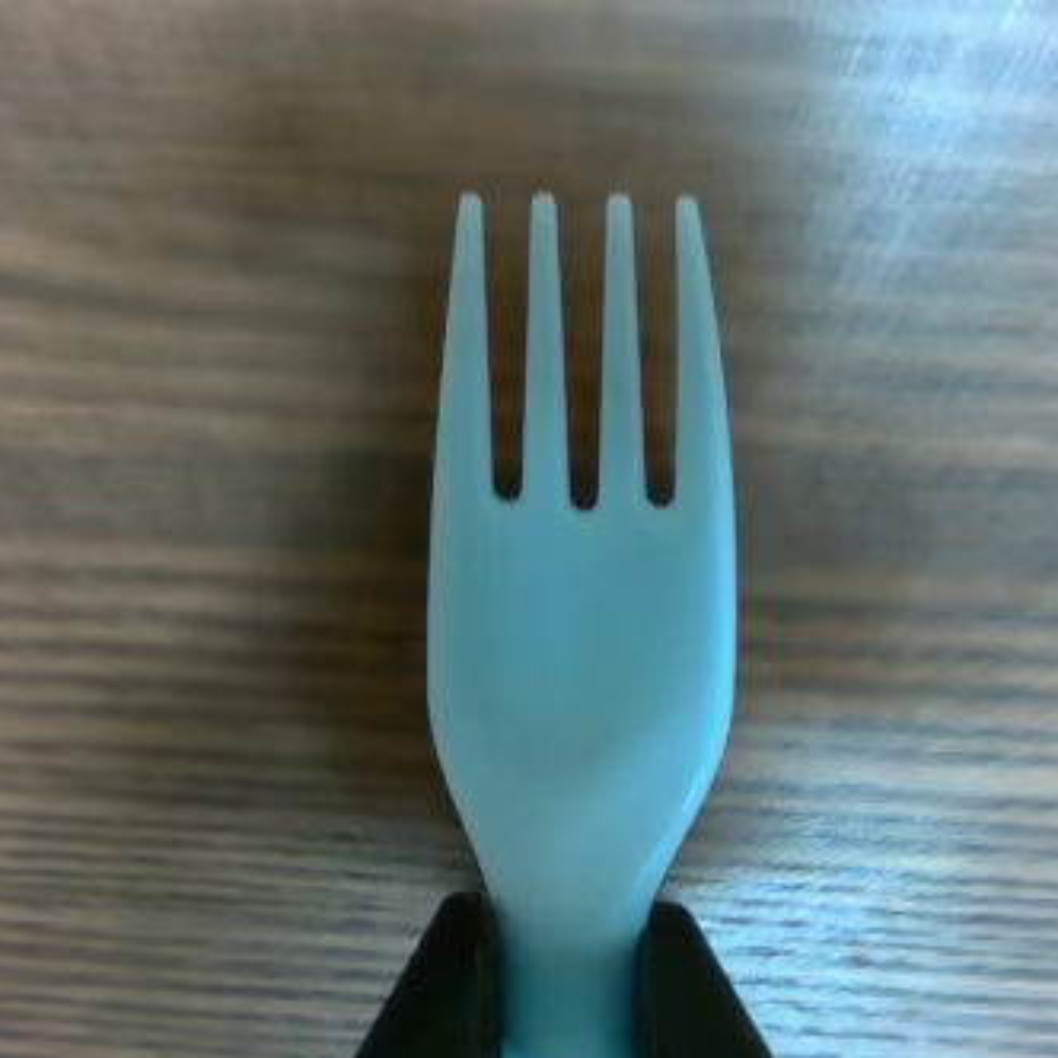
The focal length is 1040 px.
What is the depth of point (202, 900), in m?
0.107
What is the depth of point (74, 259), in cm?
8.8
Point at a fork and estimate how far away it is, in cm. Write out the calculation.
Position in the image: (584, 594)
Edges: (428, 670), (734, 670)
Size in pixels = 734 - 428 = 306 px
Physical size ≈ 2.5 cm
Depth = focal length * physical size / size in pixels = 1040 * 2.5 / 306 = 8.5 cm
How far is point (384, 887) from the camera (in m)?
0.105
